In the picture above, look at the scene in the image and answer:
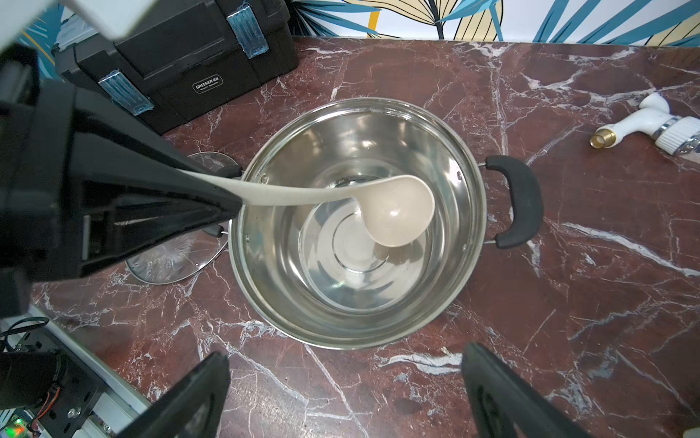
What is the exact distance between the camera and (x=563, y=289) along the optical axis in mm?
279

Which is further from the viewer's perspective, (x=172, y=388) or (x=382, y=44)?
(x=382, y=44)

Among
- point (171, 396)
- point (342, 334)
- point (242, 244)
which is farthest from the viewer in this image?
point (242, 244)

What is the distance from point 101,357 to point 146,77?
44.6 centimetres

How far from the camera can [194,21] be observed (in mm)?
423

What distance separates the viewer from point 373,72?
1.623 feet

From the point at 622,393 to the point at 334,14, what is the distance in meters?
0.732

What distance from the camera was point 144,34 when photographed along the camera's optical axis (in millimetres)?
413

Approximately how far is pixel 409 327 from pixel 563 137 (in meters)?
0.360

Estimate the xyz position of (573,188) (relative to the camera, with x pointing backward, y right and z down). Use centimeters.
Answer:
(-32.1, 30.1, -3.2)

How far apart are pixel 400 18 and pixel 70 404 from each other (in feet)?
2.680

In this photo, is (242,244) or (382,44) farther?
(382,44)

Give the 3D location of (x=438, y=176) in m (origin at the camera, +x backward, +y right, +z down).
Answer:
(-0.278, 0.107, -0.041)

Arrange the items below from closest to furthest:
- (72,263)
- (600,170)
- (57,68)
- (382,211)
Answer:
1. (72,263)
2. (382,211)
3. (600,170)
4. (57,68)

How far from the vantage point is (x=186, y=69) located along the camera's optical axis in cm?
46.6

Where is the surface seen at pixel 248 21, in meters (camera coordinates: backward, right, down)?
(-0.440, -0.170, -0.323)

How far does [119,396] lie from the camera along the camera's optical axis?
1.108ft

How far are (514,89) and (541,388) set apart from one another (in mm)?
397

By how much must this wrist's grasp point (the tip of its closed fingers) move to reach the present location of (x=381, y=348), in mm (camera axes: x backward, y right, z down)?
(-199, 45, 98)

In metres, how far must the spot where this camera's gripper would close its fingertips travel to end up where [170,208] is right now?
0.118

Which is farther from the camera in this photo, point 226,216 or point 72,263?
point 226,216

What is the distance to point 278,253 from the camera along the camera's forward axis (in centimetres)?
32.3

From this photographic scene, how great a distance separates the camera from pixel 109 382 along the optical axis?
0.347 meters

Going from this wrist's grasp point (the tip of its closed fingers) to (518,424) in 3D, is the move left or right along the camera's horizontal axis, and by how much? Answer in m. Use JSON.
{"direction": "right", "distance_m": 0.046}

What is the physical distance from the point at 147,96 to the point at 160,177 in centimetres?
51.4

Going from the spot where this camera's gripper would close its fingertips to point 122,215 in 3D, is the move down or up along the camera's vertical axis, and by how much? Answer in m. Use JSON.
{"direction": "up", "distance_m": 0.050}

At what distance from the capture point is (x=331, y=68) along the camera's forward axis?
0.527 m
